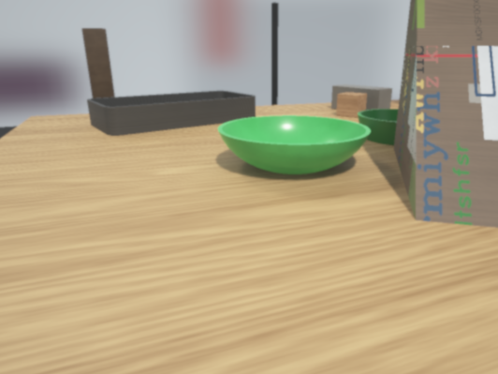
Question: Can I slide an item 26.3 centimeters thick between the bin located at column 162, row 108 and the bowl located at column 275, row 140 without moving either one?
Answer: No

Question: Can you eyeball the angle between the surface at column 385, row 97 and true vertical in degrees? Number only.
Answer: 0

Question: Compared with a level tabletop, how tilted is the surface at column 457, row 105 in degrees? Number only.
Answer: 46

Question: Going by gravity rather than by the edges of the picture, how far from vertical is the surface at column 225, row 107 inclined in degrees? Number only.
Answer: 0

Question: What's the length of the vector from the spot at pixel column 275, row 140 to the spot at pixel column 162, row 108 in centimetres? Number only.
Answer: 14.7

